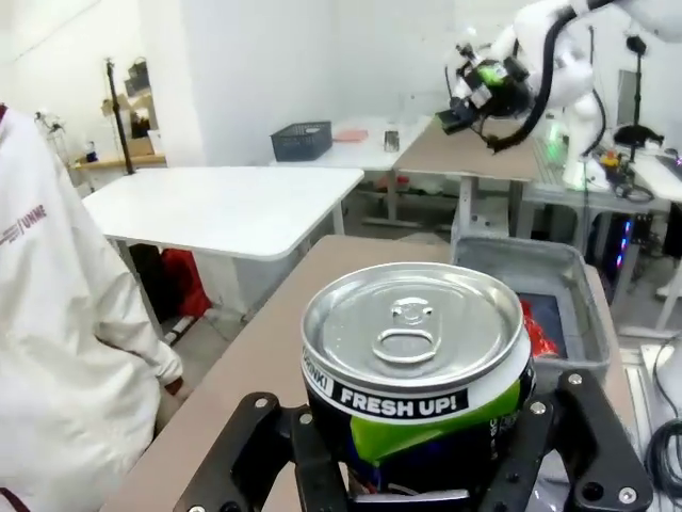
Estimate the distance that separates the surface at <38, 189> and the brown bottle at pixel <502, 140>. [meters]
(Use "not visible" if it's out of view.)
not visible
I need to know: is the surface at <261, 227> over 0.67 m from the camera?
yes
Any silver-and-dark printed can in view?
yes
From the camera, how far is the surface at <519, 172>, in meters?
1.44 m
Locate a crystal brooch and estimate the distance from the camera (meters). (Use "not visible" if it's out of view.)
not visible
